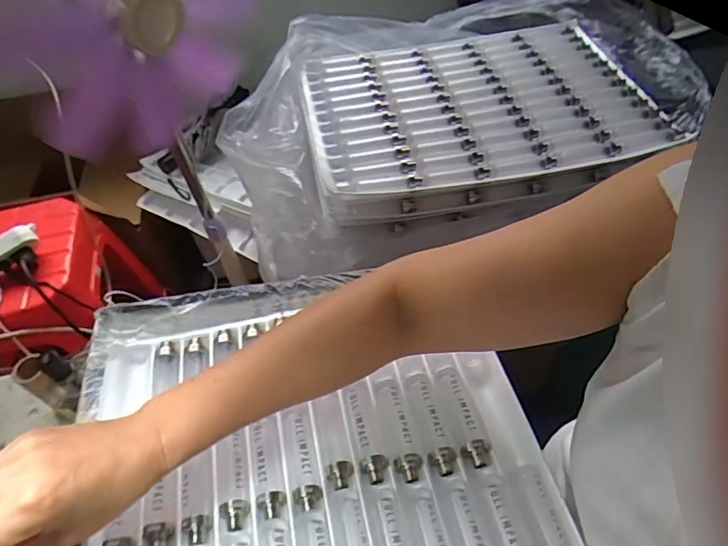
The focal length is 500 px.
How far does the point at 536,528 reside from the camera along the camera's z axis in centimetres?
35.3

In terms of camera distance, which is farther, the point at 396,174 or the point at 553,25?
the point at 553,25

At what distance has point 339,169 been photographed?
630 mm

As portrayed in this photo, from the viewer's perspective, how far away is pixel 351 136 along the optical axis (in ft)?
2.182

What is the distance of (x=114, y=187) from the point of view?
46.36 inches

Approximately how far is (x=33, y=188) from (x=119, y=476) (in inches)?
53.87

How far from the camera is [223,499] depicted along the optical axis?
373 millimetres

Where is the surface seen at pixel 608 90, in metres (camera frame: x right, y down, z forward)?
(0.335, -0.251, 0.697)

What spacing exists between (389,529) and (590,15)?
0.835 metres

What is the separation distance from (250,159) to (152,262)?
67.5 cm

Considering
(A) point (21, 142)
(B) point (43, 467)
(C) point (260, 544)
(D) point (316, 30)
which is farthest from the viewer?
(A) point (21, 142)

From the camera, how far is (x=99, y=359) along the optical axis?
1.603ft

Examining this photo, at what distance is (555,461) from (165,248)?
1.023 m

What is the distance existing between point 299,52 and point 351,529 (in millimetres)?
692

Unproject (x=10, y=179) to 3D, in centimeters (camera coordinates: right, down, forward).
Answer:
(-95.8, -25.2, 137.3)

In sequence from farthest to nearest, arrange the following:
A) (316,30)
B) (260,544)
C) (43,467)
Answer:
(316,30), (260,544), (43,467)

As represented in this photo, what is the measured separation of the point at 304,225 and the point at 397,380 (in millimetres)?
261

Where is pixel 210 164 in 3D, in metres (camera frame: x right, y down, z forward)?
(-0.371, -0.262, 1.221)

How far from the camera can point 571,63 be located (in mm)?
749

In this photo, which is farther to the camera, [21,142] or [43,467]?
[21,142]

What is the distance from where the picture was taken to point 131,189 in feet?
3.870

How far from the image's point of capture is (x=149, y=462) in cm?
30.2

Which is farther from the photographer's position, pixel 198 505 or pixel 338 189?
pixel 338 189
